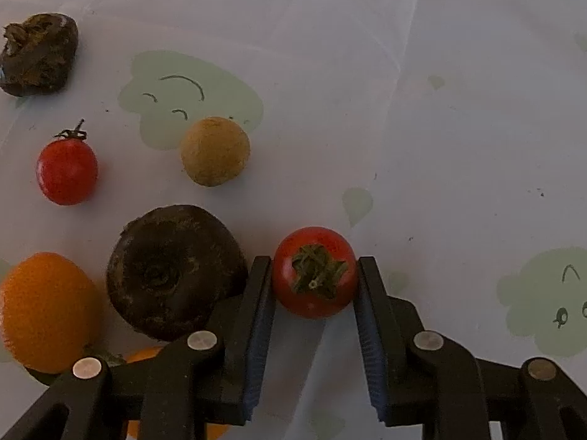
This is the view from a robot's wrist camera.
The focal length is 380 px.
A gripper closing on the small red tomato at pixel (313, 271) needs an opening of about 1.0 inches.
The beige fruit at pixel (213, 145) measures 0.9 inches across.
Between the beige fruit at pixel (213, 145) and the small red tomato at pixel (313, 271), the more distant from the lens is the beige fruit.
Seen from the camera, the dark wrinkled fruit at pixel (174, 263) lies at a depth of 4.1 inches.
